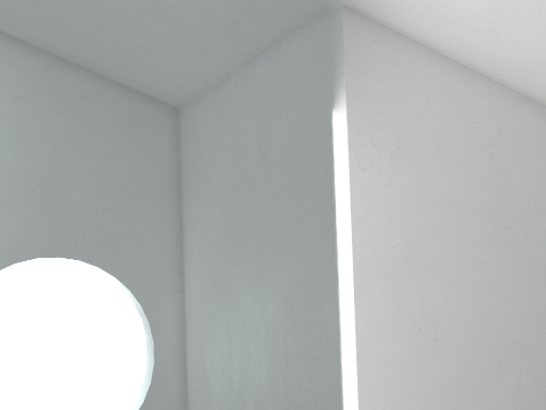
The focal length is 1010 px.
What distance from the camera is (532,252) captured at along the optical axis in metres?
4.16

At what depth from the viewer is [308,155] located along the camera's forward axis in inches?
174

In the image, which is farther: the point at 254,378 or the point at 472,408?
the point at 254,378

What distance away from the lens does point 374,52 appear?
3993 mm

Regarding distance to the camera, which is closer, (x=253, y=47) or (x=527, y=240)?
(x=527, y=240)

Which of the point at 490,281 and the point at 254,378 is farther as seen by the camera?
the point at 254,378

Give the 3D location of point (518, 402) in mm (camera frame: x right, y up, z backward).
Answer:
(1015, -820, -4114)

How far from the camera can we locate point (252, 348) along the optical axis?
5407mm

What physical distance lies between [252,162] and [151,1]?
983 mm

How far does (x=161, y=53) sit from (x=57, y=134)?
143cm

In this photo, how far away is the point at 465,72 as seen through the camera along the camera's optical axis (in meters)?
4.11

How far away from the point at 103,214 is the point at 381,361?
3481mm

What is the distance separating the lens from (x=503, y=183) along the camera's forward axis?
13.6 feet

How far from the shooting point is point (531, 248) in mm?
4161

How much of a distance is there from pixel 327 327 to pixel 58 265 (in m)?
7.02

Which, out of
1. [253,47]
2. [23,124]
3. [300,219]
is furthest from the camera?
[23,124]

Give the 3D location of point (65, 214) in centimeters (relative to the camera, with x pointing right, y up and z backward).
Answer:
(-138, -6, -694)

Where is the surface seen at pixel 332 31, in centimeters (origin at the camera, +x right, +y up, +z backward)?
(24, 71, -408)

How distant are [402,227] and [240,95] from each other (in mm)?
1812

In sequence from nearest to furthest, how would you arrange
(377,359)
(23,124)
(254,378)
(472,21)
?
(472,21) < (377,359) < (254,378) < (23,124)

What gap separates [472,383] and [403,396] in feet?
1.02

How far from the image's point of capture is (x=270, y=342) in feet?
16.6

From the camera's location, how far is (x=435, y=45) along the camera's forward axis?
4.02 m
